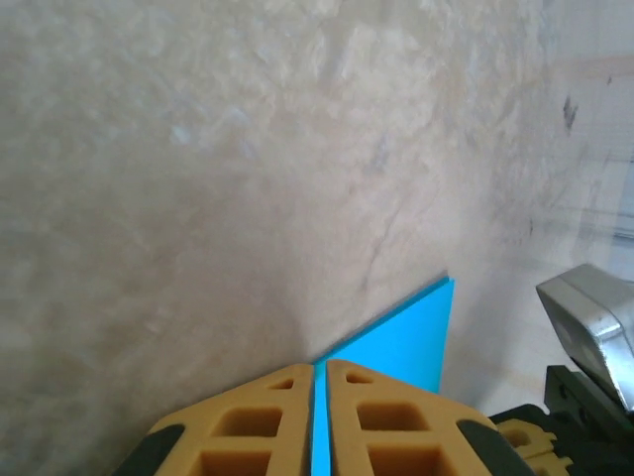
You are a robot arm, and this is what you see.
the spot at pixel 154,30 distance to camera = 0.055 metres.
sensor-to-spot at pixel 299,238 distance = 0.085 metres.
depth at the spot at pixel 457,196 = 0.138 metres.
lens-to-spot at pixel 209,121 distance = 0.064 metres.
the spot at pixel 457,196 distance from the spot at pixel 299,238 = 0.077 metres.
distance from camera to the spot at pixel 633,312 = 0.129 metres.
